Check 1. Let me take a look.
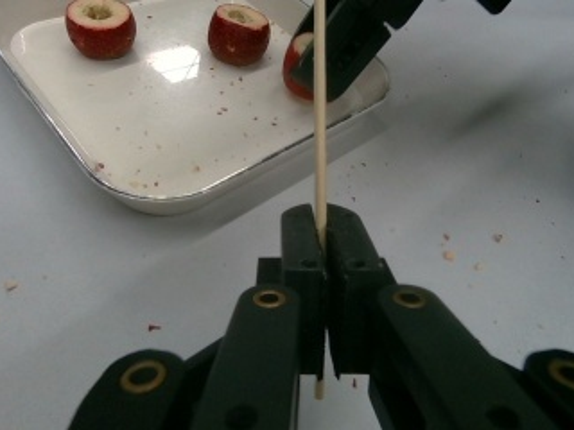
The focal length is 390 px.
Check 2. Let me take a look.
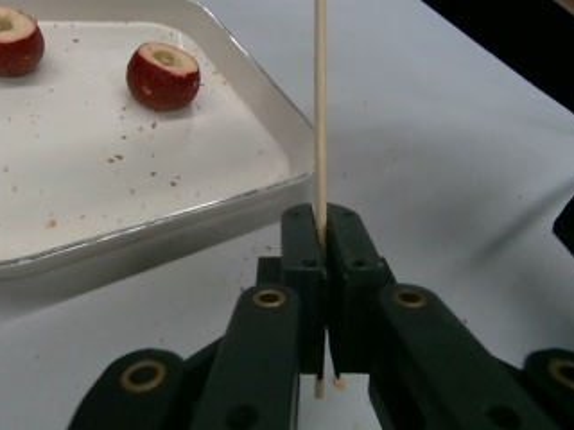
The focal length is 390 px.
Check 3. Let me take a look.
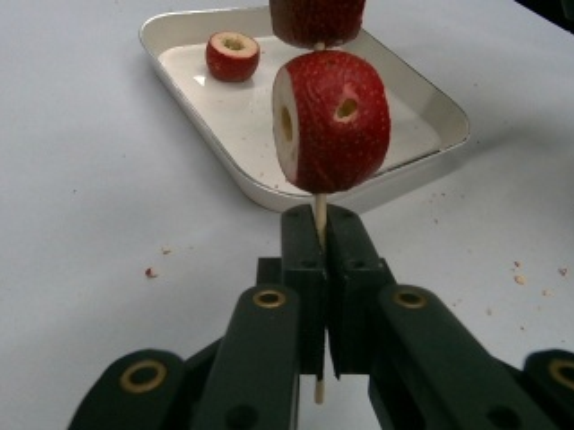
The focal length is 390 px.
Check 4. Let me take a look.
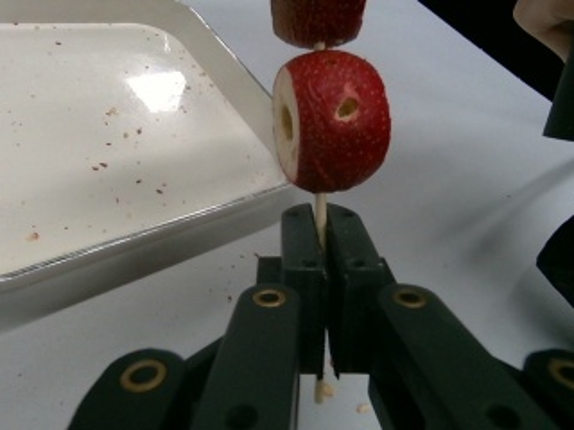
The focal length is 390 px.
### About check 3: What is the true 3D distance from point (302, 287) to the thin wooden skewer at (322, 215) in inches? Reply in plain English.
It's about 0.9 in.

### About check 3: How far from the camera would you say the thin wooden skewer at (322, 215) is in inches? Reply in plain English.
I'd say 3.6 in.

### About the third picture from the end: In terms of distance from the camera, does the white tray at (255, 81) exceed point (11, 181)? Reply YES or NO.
YES.

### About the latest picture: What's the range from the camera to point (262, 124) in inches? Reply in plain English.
I'd say 7.4 in.

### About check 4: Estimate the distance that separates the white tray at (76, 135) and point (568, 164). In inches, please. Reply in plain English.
roughly 13.4 in

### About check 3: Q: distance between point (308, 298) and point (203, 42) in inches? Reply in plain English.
About 8.2 in.

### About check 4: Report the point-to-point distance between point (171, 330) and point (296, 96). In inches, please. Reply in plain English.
Roughly 3.3 in in a straight line.

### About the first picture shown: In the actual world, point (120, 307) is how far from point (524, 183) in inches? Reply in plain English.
The distance is about 7.5 in.

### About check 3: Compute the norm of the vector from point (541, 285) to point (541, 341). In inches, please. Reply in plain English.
Close to 1.2 in.

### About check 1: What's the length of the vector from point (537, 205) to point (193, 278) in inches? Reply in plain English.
Roughly 6.4 in in a straight line.

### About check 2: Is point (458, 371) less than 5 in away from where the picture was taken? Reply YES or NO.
YES.

